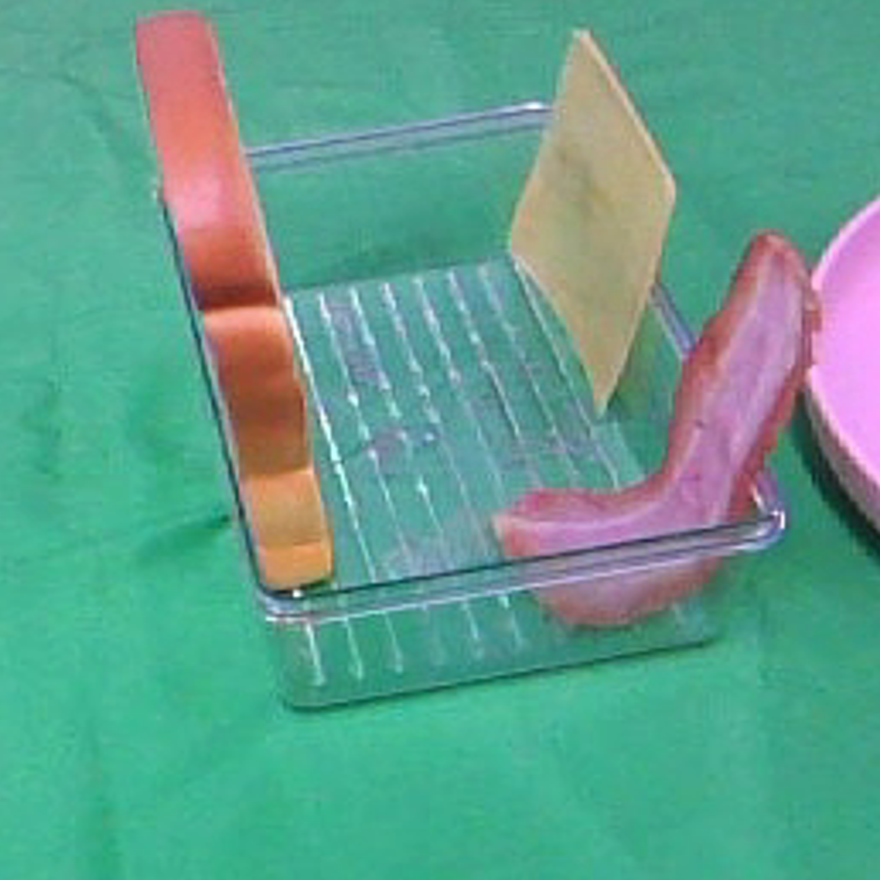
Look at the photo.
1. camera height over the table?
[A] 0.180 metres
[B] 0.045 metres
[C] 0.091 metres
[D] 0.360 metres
D
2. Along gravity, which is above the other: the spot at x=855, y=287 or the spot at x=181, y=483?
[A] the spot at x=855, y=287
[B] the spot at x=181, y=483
A
